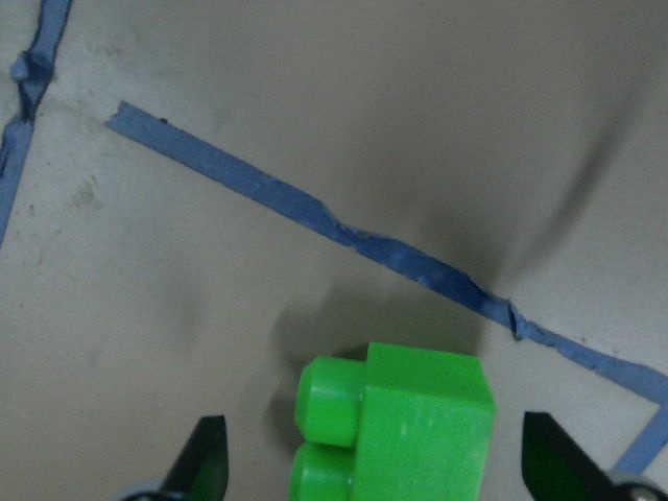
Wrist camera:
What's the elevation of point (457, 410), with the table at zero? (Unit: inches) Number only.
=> 1.3
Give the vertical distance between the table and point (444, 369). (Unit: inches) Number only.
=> 0.6
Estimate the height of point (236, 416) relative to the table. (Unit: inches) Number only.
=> 0.0
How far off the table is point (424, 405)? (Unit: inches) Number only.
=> 1.3
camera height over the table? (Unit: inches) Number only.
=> 6.1
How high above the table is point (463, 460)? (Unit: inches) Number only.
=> 1.4
